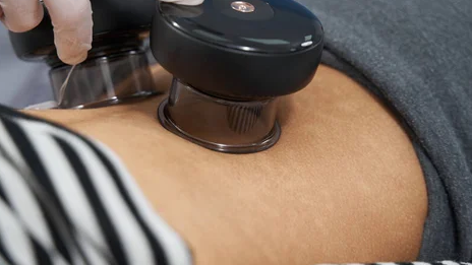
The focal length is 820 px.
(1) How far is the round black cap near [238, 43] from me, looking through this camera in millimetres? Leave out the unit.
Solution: 358
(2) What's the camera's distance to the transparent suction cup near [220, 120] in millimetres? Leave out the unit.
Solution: 388
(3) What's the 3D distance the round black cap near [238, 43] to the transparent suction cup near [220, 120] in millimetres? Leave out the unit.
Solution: 45
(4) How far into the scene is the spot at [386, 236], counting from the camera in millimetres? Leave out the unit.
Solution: 398
